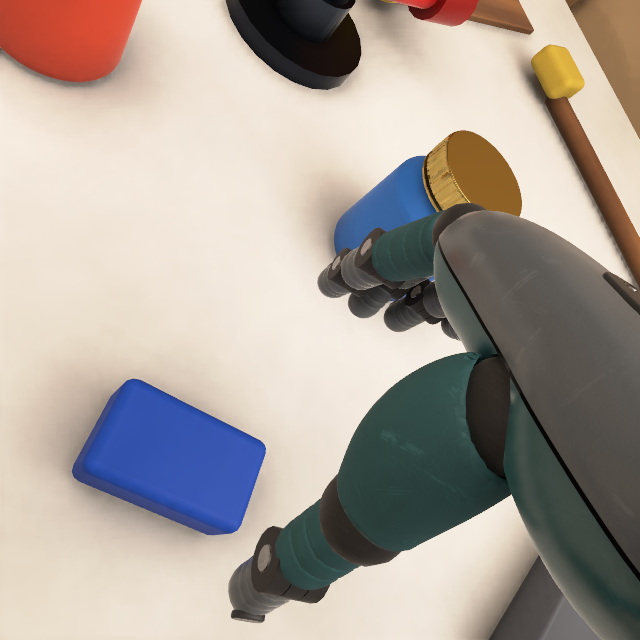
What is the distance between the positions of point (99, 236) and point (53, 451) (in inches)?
4.13

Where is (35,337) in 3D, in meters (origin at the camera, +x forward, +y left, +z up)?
(0.233, 0.123, -0.008)

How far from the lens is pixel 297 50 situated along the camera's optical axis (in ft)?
1.248

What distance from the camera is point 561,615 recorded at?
343 mm

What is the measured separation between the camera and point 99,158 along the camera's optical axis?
0.920ft

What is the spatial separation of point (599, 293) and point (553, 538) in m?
0.044

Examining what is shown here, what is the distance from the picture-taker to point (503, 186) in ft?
0.982

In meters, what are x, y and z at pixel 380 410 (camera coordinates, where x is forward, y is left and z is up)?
(0.109, -0.012, -0.018)

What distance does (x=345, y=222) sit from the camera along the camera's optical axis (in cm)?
34.2

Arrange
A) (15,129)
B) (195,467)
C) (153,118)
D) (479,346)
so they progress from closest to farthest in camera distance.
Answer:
(479,346), (195,467), (15,129), (153,118)

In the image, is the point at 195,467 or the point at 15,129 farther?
the point at 15,129

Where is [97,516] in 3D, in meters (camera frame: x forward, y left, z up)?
(0.222, 0.092, -0.081)

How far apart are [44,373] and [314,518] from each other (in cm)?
15.5

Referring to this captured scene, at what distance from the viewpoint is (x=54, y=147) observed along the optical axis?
269 mm

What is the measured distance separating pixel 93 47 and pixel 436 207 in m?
0.191

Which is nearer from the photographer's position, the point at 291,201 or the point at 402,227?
the point at 402,227

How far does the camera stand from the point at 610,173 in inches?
25.81

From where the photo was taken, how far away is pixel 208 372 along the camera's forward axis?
0.272 metres

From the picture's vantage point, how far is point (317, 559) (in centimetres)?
13.0

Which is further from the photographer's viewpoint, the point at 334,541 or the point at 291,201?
the point at 291,201

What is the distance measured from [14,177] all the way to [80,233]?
38mm

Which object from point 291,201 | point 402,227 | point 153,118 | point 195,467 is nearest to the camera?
point 402,227

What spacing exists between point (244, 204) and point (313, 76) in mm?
128
